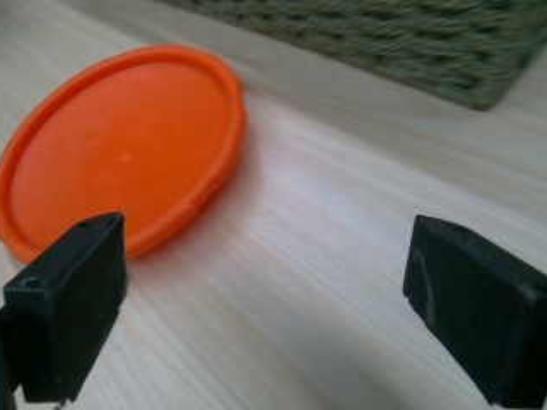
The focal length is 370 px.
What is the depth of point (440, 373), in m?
0.124
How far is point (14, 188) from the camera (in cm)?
21.5
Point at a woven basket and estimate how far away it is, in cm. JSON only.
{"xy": [457, 46], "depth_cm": 15.8}
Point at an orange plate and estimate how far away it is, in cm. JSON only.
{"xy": [127, 142], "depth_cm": 22.0}
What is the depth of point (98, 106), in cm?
23.9
